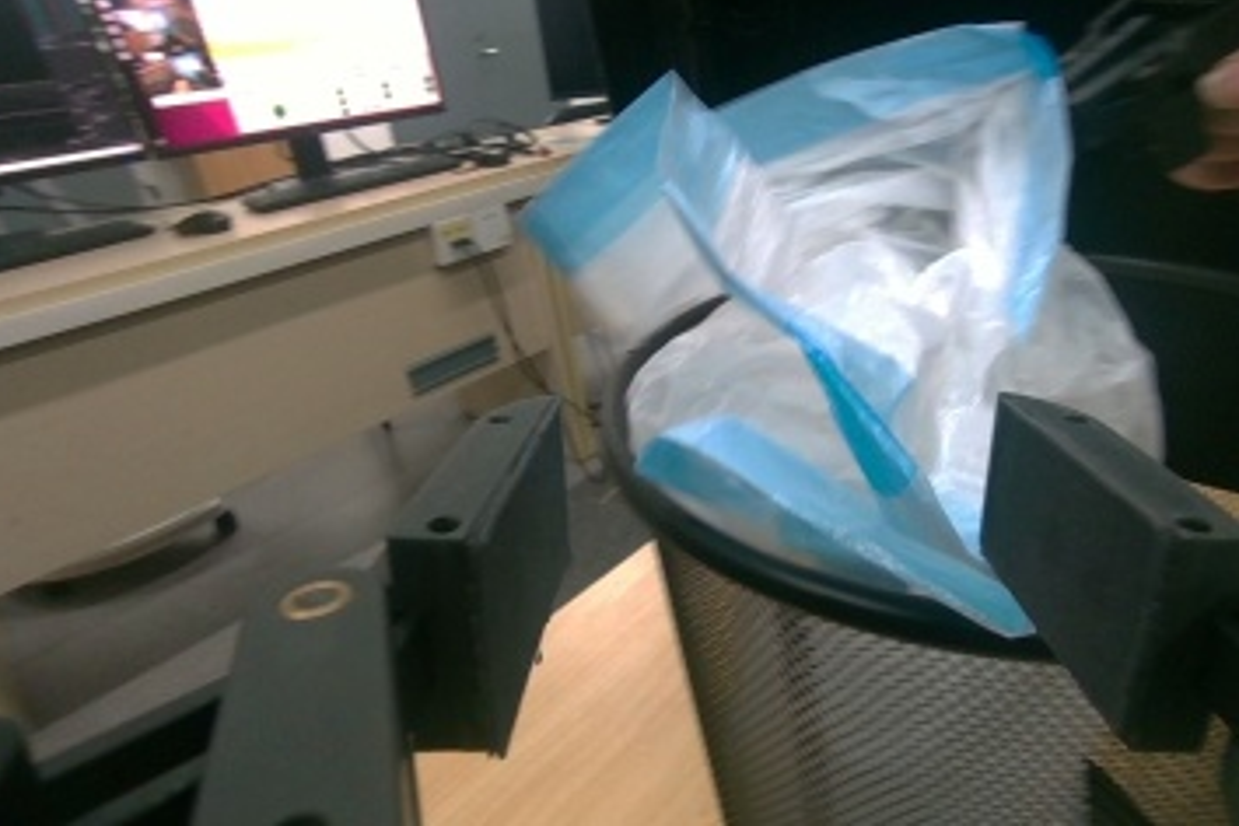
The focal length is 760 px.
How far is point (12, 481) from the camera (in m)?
1.112
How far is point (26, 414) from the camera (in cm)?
110.3
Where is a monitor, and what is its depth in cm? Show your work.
Pixel: (295, 64)
Opposite edges: (141, 98), (442, 98)
Span in pixels = 442 - 141 = 301 px
Physical span ≈ 59.1 cm
Depth = focal length · physical span / span in pixels = 760 · 59.1 / 301 = 149.2 cm
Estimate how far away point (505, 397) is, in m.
2.059
